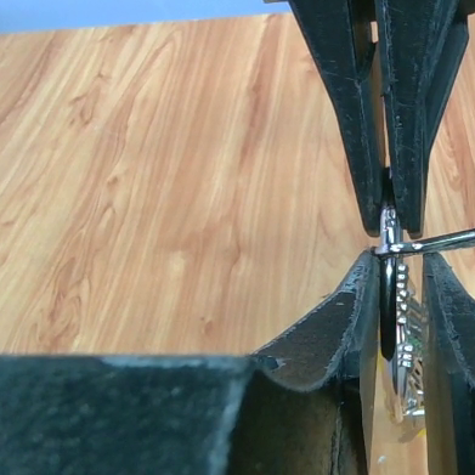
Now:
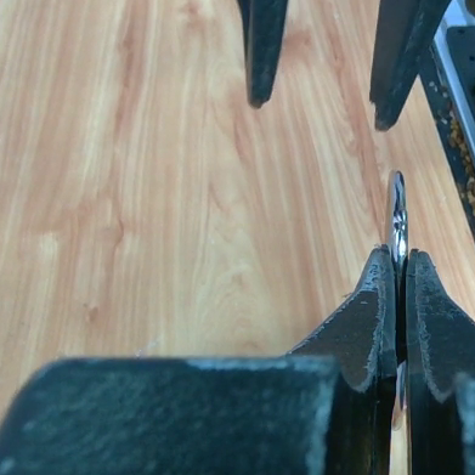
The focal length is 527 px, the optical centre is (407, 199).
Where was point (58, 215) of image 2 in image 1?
[187, 236]
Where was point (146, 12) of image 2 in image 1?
[274, 62]
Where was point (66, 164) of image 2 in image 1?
[197, 192]
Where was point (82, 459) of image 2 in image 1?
on the gripper
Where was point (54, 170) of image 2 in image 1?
[187, 197]
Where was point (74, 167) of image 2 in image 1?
[204, 194]
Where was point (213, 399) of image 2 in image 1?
on the gripper
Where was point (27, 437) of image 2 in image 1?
on the gripper
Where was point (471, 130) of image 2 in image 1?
out of view
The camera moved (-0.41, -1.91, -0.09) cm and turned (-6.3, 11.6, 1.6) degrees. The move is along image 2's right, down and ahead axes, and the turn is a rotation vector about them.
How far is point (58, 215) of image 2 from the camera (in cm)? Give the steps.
Match in image 1: (187, 236)
Lens distortion: small
Corrected for the turn = (187, 236) rotated by (6.3, -11.6, -1.6) degrees = (49, 187)
Parallax in y = 187 - 215 = -28 px
Pixels from centre = 187 - 199 = -12 px
Depth = (focal length × move down - pixels from centre × move ahead) / parallax = (527 × (-1.91) - (-12) × (-0.09)) / (-28) = (-1006.57 - 1.08) / (-28) = -1007.65 / (-28) = 36.0 cm
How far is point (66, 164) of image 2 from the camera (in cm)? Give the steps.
Match in image 1: (197, 192)
Lens distortion: too large to triangulate
Depth by eye ≈ 39.3 cm
